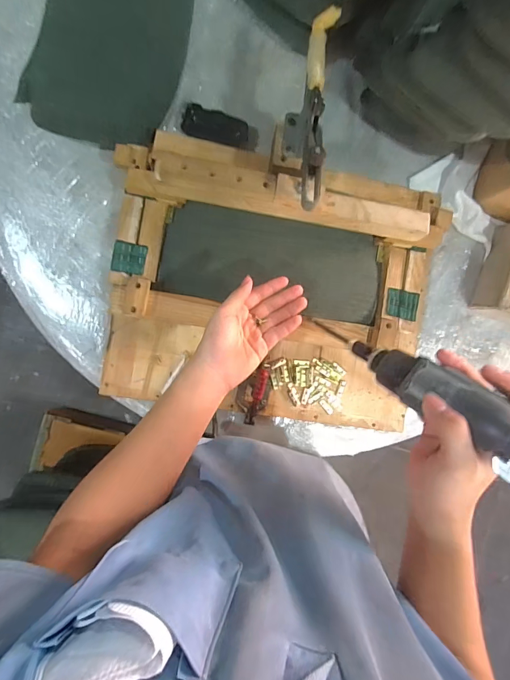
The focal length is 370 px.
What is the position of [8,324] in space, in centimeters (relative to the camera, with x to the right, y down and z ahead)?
(-91.6, -6.0, 134.6)

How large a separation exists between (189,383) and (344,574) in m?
0.236

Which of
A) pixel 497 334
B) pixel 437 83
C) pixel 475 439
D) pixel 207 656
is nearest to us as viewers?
pixel 207 656

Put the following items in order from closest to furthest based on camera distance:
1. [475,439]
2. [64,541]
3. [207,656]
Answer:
[207,656] → [475,439] → [64,541]

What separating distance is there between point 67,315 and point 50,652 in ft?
1.737

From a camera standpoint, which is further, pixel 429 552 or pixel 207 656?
pixel 429 552

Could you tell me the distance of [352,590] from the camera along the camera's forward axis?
0.271 metres

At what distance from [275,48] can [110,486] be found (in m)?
0.737

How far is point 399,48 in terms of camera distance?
0.489 metres

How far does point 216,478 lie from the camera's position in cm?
41.8

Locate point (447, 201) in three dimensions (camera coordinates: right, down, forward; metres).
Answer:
(0.354, -0.256, 0.672)

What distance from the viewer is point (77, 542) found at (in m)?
0.341

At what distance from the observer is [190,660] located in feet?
0.627

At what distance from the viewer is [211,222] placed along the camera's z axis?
565mm

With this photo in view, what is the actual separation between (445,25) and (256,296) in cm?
40.5

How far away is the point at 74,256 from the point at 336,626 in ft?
2.009

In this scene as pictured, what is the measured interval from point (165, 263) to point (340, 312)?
0.297 m

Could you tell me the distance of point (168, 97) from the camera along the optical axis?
59.5cm

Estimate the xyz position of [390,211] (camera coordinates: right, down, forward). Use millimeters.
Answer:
(201, -193, 545)

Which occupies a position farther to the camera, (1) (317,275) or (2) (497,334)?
(2) (497,334)

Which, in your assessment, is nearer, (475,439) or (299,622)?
(299,622)

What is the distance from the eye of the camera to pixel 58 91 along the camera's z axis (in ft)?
1.720

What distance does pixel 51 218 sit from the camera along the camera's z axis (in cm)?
60.6
